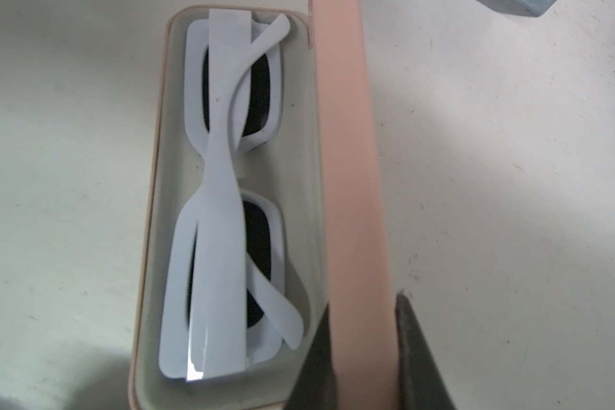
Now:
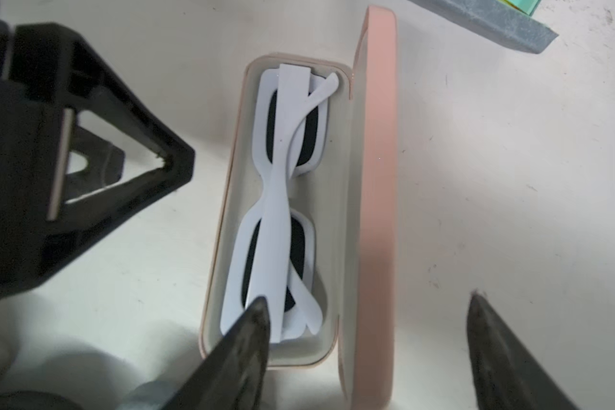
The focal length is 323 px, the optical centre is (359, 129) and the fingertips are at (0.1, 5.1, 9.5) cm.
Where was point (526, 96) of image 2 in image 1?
[515, 66]
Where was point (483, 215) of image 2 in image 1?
[468, 197]
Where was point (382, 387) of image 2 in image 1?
out of view
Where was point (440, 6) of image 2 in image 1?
out of view
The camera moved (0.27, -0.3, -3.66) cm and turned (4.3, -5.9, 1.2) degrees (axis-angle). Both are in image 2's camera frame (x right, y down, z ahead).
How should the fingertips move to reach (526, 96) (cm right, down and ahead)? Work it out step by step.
In image 1: (515, 66)
Lens distortion: small
Corrected for the turn = (515, 66) rotated by (-4.3, 5.9, -1.2) degrees = (555, 84)
Disparity in x = 555 - 526 = 29 px
Pixels from centre = 555 - 359 = 196 px
Depth = (focal length * move right - pixels from centre * move ahead) / disparity = (323 * 0.27 - 196 * (-3.66)) / 29 = (87.21 - (-717.36)) / 29 = 804.57 / 29 = 27.7 cm
Right of the camera ≈ 14.3 cm
Down from the camera ≈ -2.6 cm
Offset = (right, down, depth) - fingertips = (14.3, -2.6, 27.7) - (0.1, 5.1, 9.5) = (14.2, -7.7, 18.2) cm
Would the fingertips close on that exact spot? no
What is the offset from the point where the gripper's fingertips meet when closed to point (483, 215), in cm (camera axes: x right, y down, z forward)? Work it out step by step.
In image 1: (468, 197)
Lens distortion: small
Corrected for the turn = (468, 197) rotated by (-4.3, 5.9, -1.2) degrees = (511, 223)
Disparity in x = 511 - 483 = 28 px
Pixels from centre = 511 - 359 = 152 px
Depth = (focal length * move right - pixels from centre * move ahead) / disparity = (323 * 0.27 - 152 * (-3.66)) / 28 = (87.21 - (-556.32)) / 28 = 643.53 / 28 = 23.0 cm
Right of the camera ≈ 8.8 cm
Down from the camera ≈ 5.7 cm
Offset = (right, down, depth) - fingertips = (8.8, 5.7, 23.0) - (0.1, 5.1, 9.5) = (8.7, 0.6, 13.5) cm
Would the fingertips close on that exact spot? no
